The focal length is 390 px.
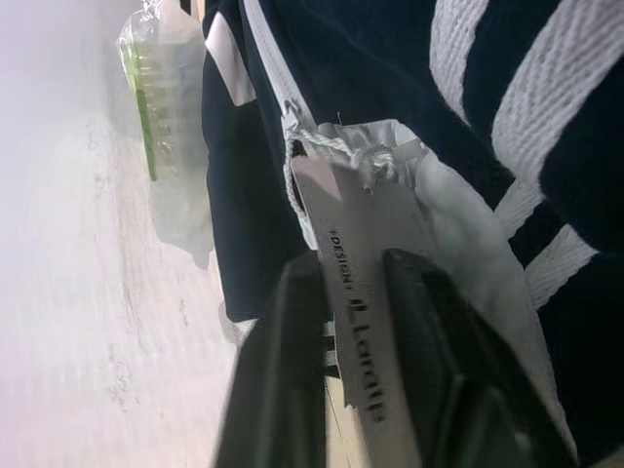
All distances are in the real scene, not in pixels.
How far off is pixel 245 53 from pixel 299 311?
226mm

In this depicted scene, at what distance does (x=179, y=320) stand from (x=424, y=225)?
18.84 inches

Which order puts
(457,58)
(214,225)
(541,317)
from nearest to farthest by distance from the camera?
(457,58) → (541,317) → (214,225)

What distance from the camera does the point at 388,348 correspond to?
83mm

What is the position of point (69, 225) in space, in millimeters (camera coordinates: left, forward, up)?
(322, 509, 13)

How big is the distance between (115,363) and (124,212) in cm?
20.4

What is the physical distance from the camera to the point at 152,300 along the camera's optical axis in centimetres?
51.8

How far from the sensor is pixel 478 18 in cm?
6.0

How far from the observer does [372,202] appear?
0.11m

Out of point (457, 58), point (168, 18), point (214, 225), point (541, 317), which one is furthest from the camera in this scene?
point (168, 18)

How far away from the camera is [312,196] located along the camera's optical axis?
0.340ft

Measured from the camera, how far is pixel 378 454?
0.234 ft

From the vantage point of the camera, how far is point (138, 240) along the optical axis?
53.4 cm

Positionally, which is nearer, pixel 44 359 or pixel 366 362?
pixel 366 362

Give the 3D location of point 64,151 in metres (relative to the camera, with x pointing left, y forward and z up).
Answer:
(0.351, 0.542, 0.120)

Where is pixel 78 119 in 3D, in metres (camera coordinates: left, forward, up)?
(0.349, 0.571, 0.175)

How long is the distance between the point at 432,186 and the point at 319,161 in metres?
0.04

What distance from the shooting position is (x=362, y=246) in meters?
0.10

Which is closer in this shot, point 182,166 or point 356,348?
point 356,348

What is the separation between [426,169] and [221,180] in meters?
0.14

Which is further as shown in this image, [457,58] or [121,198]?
[121,198]

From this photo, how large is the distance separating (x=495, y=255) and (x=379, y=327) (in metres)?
0.04

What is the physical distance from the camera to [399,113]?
0.13 m
